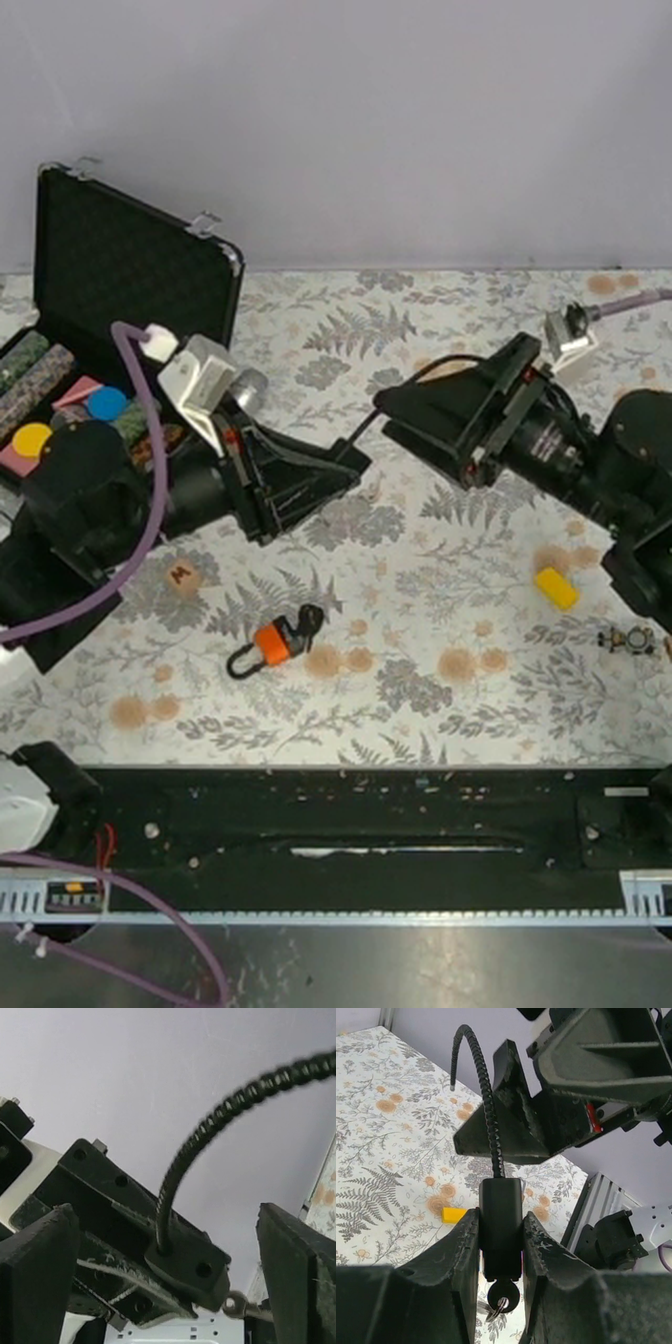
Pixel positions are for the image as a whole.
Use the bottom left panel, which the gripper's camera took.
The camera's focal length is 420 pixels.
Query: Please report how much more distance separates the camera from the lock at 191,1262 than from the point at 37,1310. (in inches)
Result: Around 3.0 inches deeper.
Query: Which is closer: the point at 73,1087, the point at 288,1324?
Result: That would be the point at 288,1324.
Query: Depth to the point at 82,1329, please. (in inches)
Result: 22.9 inches, roughly.
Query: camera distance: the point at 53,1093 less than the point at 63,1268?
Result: No
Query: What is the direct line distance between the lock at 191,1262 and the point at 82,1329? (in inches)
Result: Around 18.0 inches.
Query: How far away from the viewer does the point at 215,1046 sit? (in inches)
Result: I'd estimate 28.9 inches.
